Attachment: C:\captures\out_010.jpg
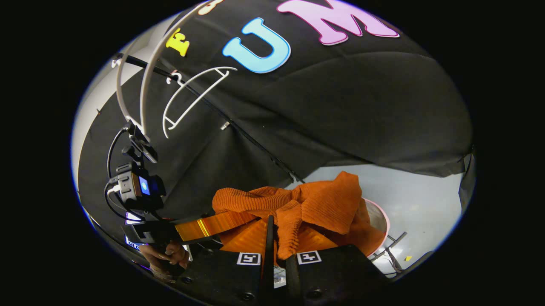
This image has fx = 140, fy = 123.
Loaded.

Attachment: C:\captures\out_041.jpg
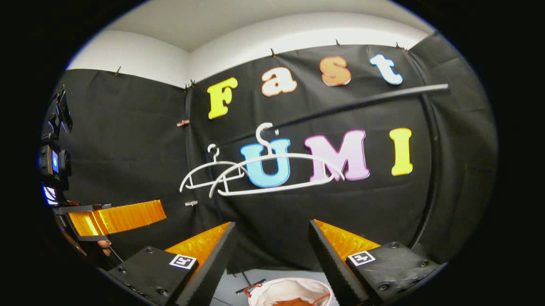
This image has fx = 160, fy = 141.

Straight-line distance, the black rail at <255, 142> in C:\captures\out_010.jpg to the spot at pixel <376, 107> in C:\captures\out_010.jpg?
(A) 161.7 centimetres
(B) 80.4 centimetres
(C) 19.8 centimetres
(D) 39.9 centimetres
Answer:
(B)
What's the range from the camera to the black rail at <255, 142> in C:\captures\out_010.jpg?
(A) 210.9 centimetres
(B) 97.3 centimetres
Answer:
(B)
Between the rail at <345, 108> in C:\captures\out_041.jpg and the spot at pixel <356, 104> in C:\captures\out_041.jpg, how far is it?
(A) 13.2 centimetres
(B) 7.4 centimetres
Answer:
(B)
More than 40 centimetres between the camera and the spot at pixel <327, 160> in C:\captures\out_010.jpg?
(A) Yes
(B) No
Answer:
(A)
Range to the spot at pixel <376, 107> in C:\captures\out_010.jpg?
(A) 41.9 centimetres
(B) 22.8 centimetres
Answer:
(A)
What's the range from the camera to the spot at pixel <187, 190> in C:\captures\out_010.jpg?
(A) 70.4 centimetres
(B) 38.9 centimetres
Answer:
(A)
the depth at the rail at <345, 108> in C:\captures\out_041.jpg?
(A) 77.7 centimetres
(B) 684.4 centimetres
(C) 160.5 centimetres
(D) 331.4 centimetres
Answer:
(A)
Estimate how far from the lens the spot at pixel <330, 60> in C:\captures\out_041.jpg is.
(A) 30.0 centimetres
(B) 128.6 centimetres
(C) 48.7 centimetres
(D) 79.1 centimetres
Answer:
(D)
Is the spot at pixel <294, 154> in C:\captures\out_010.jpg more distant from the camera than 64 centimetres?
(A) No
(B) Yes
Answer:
(B)
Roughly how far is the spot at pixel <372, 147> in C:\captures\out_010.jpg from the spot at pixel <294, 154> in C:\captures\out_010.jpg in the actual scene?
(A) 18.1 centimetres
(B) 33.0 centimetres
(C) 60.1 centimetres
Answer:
(C)
